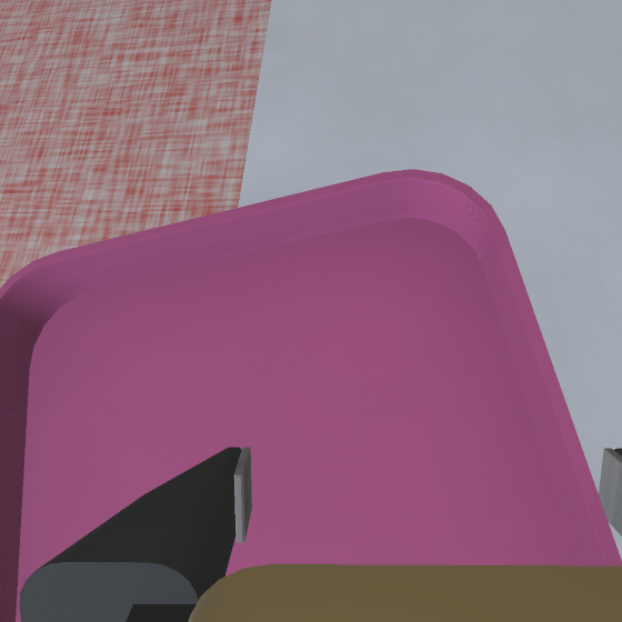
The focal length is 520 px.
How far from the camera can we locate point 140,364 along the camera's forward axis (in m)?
0.188

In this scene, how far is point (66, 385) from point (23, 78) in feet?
0.559

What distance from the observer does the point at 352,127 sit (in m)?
0.214

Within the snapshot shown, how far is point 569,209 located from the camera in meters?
0.184

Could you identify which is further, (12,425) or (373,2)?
(373,2)

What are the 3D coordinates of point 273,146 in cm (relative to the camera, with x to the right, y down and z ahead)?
(-1.6, -6.9, 21.8)

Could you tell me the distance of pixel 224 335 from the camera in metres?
0.187

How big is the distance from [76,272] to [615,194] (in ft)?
0.645

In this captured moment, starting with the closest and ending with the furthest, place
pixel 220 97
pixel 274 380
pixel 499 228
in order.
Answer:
pixel 499 228
pixel 274 380
pixel 220 97

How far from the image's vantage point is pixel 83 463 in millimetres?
179

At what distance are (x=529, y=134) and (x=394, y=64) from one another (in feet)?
0.215

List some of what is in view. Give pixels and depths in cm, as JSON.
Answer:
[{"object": "tray", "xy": [307, 369], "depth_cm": 17.7}]

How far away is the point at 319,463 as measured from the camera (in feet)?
0.540

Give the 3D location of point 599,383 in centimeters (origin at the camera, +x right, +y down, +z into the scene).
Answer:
(9.0, 2.3, 16.1)

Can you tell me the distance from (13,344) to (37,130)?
11.6 cm

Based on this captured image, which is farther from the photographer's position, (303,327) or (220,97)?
(220,97)

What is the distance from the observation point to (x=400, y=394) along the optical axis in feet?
0.550

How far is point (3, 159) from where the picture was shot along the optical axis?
24.3cm
